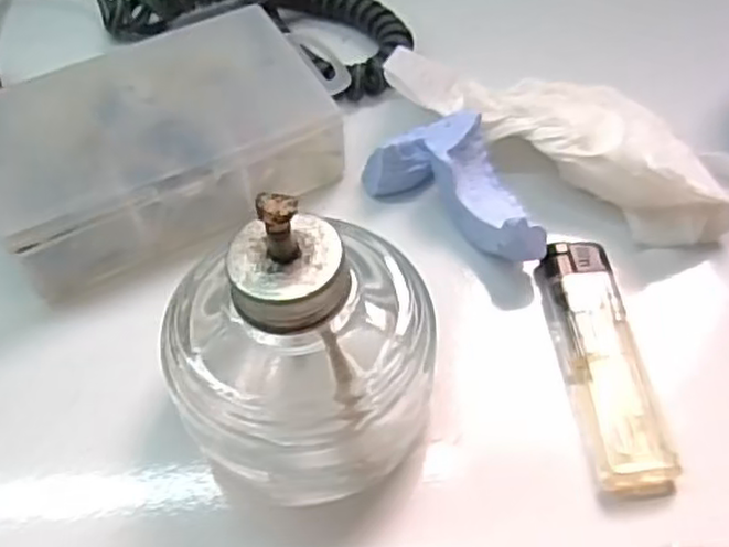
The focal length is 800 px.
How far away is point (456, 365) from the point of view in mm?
252

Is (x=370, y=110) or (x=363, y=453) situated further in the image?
(x=370, y=110)

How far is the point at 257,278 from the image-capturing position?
190mm

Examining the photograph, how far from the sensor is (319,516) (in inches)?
8.86

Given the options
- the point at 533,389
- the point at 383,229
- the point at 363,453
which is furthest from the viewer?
the point at 383,229

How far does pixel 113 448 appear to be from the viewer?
24.1 centimetres

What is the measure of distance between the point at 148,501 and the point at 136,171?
0.108 meters

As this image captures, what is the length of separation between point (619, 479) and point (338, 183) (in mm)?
144

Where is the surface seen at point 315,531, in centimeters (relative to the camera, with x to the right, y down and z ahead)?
(-1.3, 7.1, 22.1)

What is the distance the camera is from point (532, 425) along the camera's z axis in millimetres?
238

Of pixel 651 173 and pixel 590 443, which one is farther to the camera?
pixel 651 173

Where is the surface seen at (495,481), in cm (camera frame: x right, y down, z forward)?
(3.8, 6.0, 22.9)

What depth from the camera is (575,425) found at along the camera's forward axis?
23.6 cm

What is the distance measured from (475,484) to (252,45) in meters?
0.176

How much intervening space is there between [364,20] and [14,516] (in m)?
0.230

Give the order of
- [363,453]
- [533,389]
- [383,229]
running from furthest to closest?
[383,229] → [533,389] → [363,453]

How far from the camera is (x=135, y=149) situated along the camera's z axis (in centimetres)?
27.5

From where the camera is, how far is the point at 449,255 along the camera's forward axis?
0.275m

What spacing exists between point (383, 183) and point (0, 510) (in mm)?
157

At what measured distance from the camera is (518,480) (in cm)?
22.9

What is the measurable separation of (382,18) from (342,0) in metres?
0.021

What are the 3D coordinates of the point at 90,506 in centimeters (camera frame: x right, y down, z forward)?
(-7.7, 6.6, 22.9)

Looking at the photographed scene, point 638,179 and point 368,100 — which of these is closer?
point 638,179
